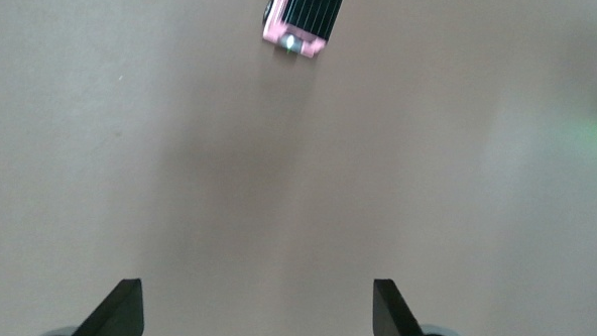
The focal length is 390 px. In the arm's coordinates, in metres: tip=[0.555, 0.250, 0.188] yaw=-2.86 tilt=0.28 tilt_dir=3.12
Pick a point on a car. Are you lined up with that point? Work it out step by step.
Car: pixel (302, 11)
Where the gripper would land: (214, 174)
Gap right in the image ~ 0.072 m
Gap up in the image ~ 0.134 m
Image right, in the arm's axes = (cos(yaw), sin(yaw)) = (cos(-2.86), sin(-2.86)) = (-0.961, -0.278)
Image up, in the arm's axes = (-sin(yaw), cos(yaw)) = (0.278, -0.961)
Move = gap right * image right + gap up * image up = 0.072 * (-0.961, -0.278) + 0.134 * (0.278, -0.961) = (-0.032, -0.149) m
Target = tip + move = (0.555, 0.250) + (-0.032, -0.149) = (0.523, 0.101) m
Distance to move = sqrt((-0.032)**2 + (-0.149)**2) = 0.152 m
Lined up (within 0.02 m)? 0.152 >= 0.02, so no
